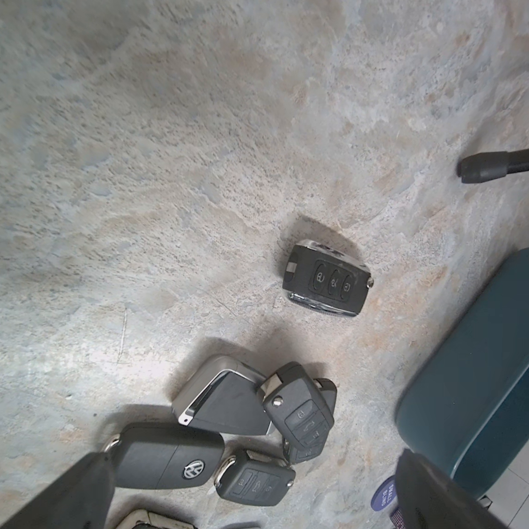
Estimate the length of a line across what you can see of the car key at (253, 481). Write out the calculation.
Physical size ≈ 3.4 cm
Opposite edges: (247, 504), (261, 454)
Apparent size = √((261 − 247)² + (504 − 454)²) = 52 px
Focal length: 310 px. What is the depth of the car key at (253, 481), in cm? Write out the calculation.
Distance from the camera = focal length × physical size ÷ apparent size = 310 × 3.4 ÷ 52 = 20.3 cm
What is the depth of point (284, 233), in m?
0.167
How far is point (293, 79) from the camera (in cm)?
13.9
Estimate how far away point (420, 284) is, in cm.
24.8
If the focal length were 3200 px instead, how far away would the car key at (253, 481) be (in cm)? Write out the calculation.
Distance from the camera = focal length × physical size ÷ apparent size = 3200 × 3.4 ÷ 52 = 209.2 cm
